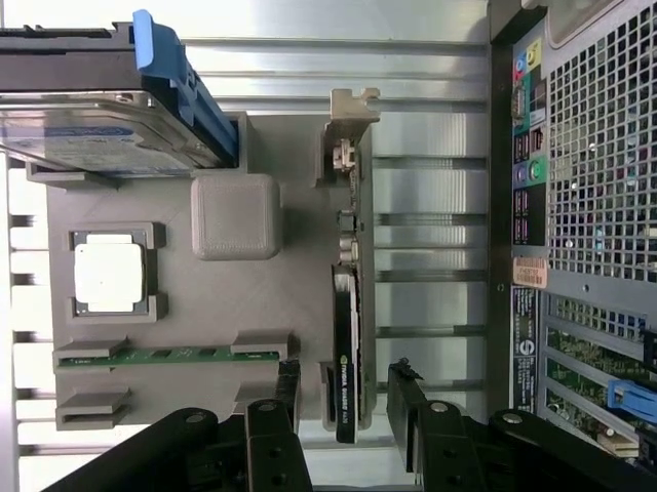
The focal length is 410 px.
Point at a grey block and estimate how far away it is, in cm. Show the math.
Pixel: (236, 205)
Edges: (191, 215), (280, 215)
Size in the image = 280 − 191 = 89 px
Real size ≈ 3.0 cm
Distance from the camera = focal length × real size / size in the image = 410 × 3.0 / 89 = 13.8 cm
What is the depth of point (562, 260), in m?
0.216
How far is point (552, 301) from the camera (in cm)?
24.6
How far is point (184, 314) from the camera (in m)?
0.274
